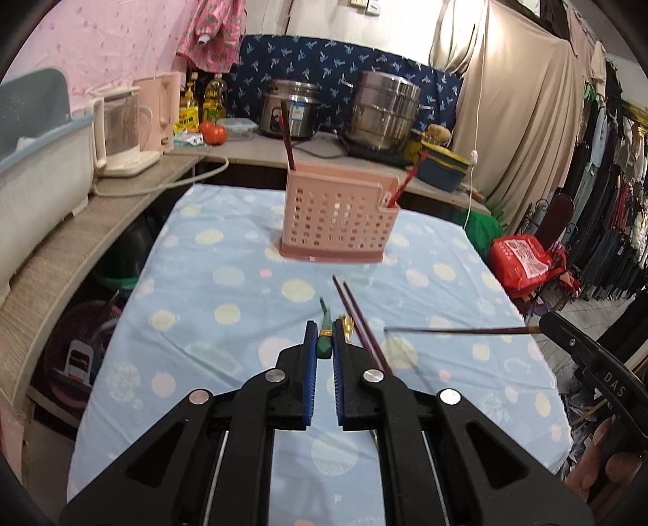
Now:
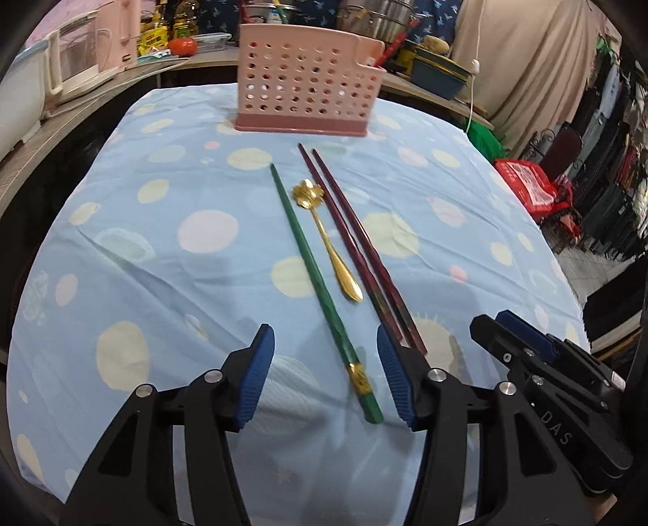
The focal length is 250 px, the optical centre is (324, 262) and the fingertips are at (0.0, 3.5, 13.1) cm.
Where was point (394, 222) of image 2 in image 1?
[402, 343]
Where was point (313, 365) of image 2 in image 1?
[353, 436]
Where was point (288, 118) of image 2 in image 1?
[323, 251]
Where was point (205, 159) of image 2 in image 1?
[263, 289]
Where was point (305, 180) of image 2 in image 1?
[341, 316]
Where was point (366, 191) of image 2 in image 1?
[383, 319]
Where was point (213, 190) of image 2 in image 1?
[276, 321]
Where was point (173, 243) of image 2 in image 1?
[257, 362]
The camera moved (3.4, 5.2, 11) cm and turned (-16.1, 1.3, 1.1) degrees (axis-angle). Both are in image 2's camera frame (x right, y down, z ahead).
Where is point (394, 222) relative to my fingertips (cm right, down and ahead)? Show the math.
In image 1: (402, 343)
Lens distortion: too large to triangulate
Depth by eye ≈ 22.0 cm
Right of the camera ≈ 6.4 cm
Down from the camera ≈ -3.6 cm
From the fingertips = (right, down, depth) − fingertips = (6.4, -3.6, 22.0) − (0.0, 3.5, 13.1) = (6.4, -7.1, 8.9) cm
Between the fingers? no
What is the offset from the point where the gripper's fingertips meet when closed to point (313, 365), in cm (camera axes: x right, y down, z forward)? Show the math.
In image 1: (353, 436)
Lens distortion: too large to triangulate
Depth by eye ≈ 13.6 cm
Right of the camera ≈ -0.7 cm
Down from the camera ≈ 5.9 cm
From the fingertips = (right, down, depth) − fingertips = (-0.7, 5.9, 13.6) − (0.0, 3.5, 13.1) = (-0.7, 2.4, 0.5) cm
Between the fingers? no
